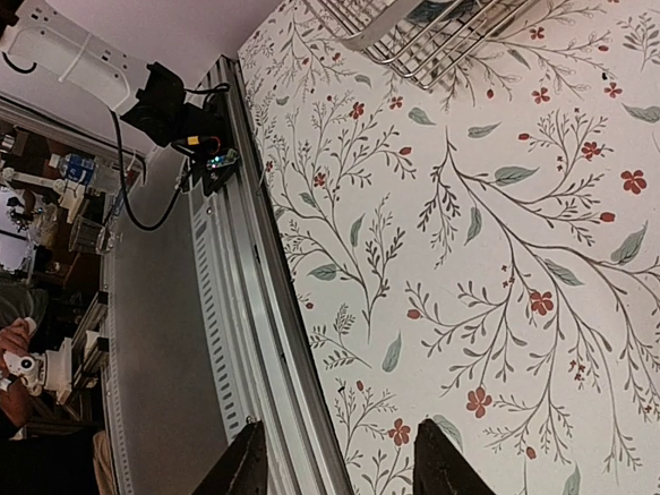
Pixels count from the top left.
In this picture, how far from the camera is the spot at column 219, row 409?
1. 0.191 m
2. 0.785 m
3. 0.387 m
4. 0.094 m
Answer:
3
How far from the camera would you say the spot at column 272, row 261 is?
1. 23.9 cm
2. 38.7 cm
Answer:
2
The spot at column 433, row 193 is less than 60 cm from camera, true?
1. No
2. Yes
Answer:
2
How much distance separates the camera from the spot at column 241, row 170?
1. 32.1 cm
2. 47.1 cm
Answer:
2
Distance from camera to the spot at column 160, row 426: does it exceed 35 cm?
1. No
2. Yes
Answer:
2
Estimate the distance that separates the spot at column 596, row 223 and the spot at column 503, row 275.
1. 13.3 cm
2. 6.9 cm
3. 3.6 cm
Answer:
2
